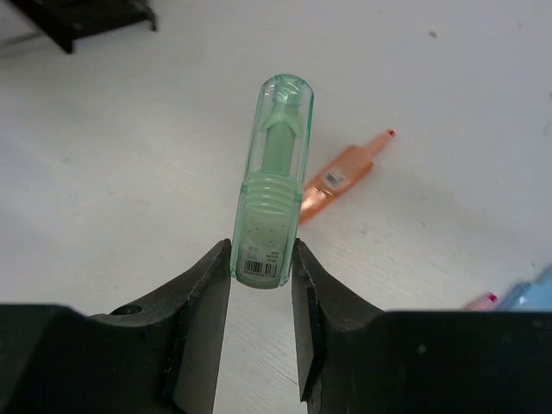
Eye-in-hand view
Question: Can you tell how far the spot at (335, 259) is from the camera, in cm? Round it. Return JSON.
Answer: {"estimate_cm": 27}

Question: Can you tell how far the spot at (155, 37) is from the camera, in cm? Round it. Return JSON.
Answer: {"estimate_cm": 36}

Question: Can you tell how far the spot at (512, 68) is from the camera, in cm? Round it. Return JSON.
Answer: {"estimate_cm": 29}

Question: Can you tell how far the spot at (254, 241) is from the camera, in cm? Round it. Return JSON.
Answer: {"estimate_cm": 13}

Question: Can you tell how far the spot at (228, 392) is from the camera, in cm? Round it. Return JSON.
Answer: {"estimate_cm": 26}

